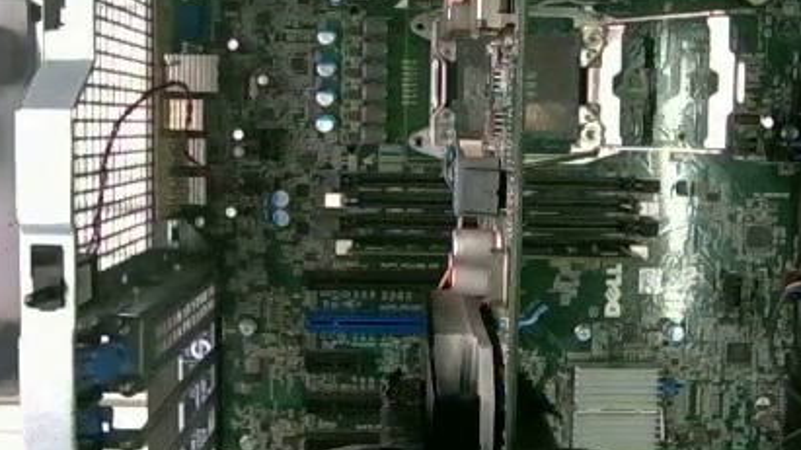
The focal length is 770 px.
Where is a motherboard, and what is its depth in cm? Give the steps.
Position in the image: (332, 191)
Edge pixels: (178, 181), (792, 192)
Span in the image = sqrt((792 - 178)**2 + (192 - 181)**2) = 614 px
Actual span ~ 29.7 cm
Depth = focal length * actual span / span in the image = 770 * 29.7 / 614 = 37.2 cm
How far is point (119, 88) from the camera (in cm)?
29.7
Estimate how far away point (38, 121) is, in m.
0.221
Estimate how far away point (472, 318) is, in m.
0.144
